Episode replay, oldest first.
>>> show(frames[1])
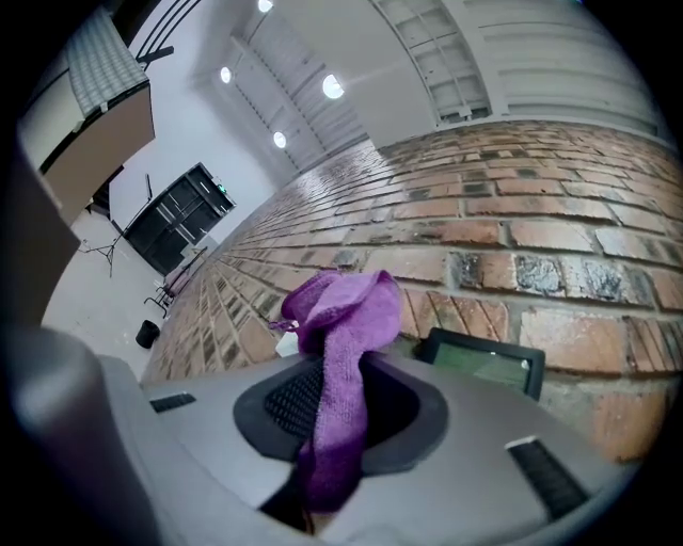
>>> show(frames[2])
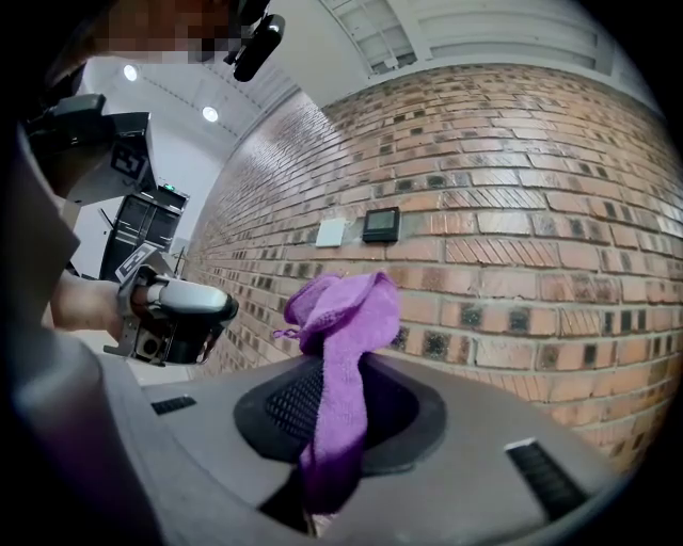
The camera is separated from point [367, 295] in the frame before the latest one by 9.9 centimeters.
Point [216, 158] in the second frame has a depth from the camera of 372.7 centimeters.
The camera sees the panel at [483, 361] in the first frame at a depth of 7.9 centimeters.
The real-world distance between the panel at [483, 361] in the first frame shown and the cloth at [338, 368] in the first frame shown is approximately 9.6 centimeters.
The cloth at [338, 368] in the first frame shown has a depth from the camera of 8.3 centimeters.
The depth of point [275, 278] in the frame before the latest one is 35.6 centimeters.
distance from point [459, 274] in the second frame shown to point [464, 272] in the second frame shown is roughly 0.9 centimeters
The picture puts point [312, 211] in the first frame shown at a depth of 57.0 centimeters.
